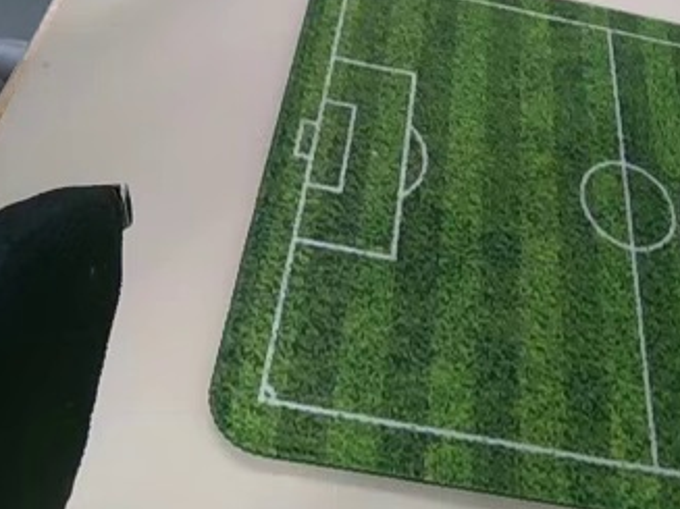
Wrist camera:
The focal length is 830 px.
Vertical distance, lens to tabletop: 0.200 m
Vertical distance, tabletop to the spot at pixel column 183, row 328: 0.000 m
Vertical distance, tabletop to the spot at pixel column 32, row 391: 0.123 m
